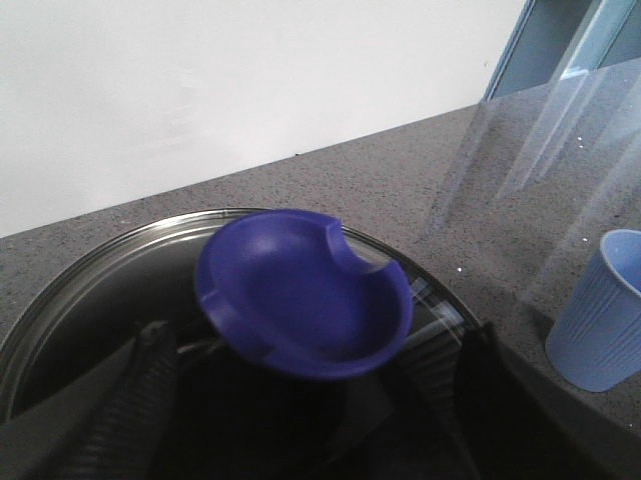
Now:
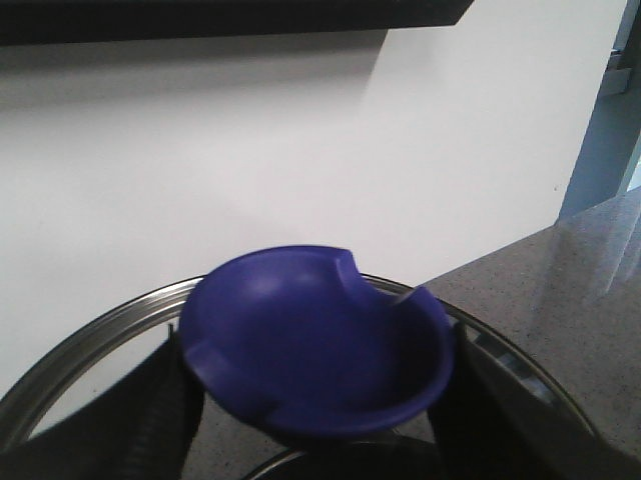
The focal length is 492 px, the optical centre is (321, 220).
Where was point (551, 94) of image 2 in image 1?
out of view
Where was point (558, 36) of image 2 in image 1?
out of view
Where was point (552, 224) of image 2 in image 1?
[477, 102]
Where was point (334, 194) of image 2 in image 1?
[258, 12]
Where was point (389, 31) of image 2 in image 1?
out of view
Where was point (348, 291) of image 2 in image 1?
moved
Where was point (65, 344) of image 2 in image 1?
moved
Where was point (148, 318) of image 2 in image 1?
moved
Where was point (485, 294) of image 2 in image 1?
[404, 156]
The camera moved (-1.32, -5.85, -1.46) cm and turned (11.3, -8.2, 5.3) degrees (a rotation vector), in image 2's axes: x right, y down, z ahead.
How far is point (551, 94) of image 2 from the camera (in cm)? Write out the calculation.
Match in image 1: out of view, so can't triangulate
Estimated depth ≈ 57.9 cm
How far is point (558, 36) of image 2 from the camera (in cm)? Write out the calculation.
Match in image 1: out of view, so can't triangulate
Estimated depth ≈ 53.8 cm
